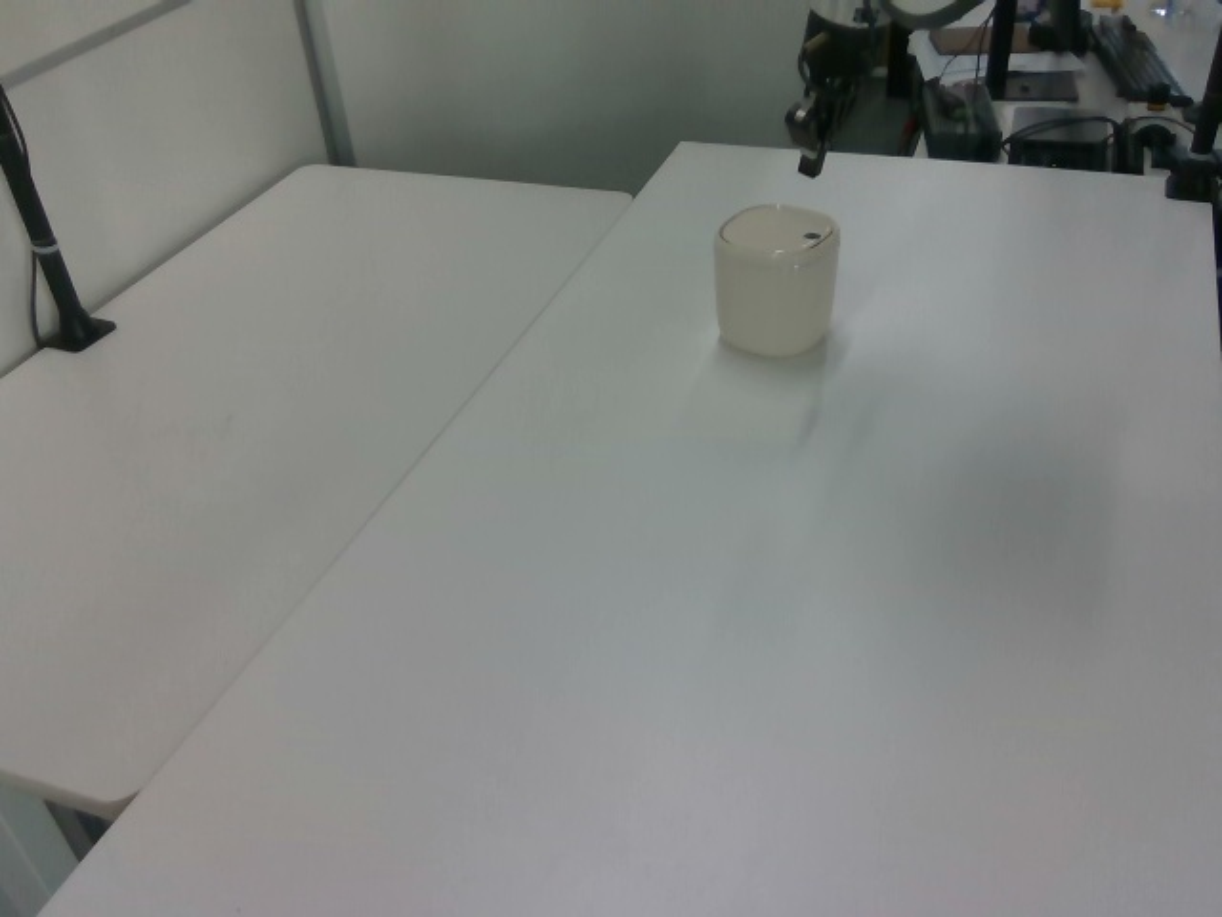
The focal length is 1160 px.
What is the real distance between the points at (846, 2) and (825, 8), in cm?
2.2
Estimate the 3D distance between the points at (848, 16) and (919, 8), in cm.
13.7
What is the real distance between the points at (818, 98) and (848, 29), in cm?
6.8
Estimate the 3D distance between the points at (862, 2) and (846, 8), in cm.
1.4
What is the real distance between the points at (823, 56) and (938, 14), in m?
0.179
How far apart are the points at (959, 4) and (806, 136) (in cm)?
24.3
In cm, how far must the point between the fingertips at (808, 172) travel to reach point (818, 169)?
1.6
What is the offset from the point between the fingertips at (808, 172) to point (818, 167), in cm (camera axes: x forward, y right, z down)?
-1.6, 0.7, -0.2
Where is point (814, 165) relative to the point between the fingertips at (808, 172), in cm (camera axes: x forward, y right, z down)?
-1.8, 0.3, -0.4
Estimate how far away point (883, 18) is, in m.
1.075
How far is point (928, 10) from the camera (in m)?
0.940
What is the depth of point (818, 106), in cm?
114.3
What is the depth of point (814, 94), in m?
1.138
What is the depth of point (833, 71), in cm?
111.5
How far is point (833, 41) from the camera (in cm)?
109.6
